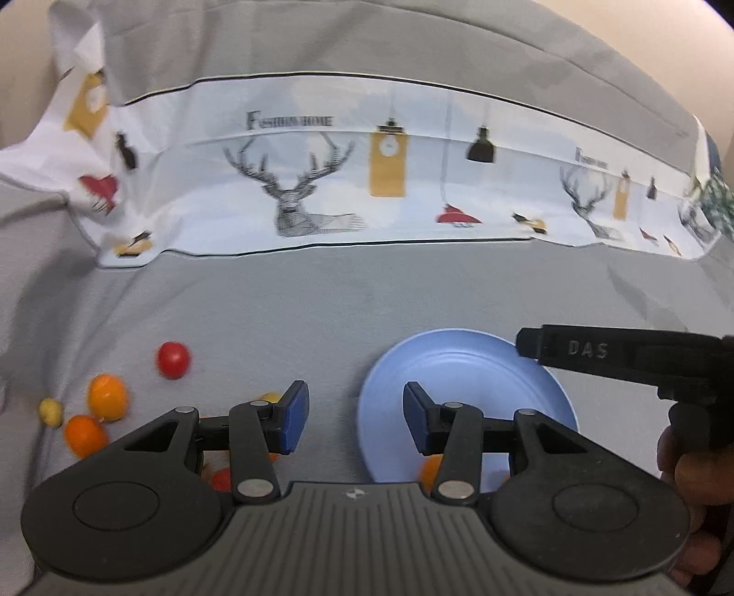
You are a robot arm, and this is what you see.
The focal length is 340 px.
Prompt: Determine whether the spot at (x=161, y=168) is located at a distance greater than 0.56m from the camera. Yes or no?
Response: No

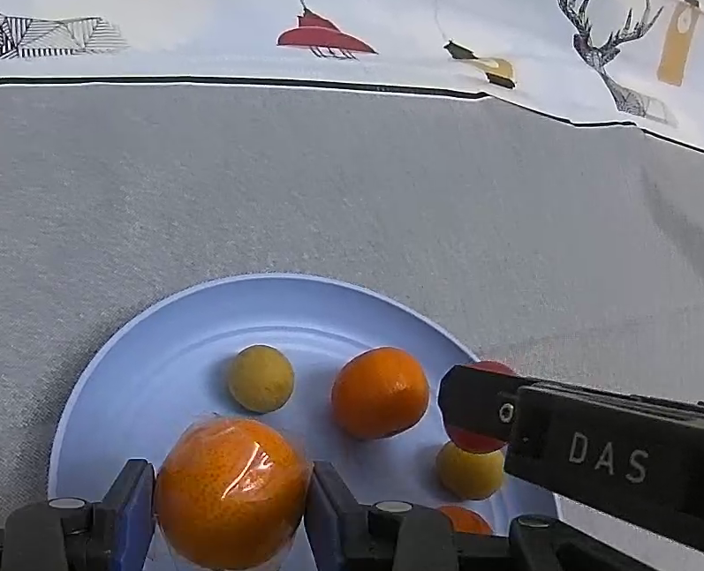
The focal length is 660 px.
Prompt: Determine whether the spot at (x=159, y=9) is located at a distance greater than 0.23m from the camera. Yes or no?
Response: Yes

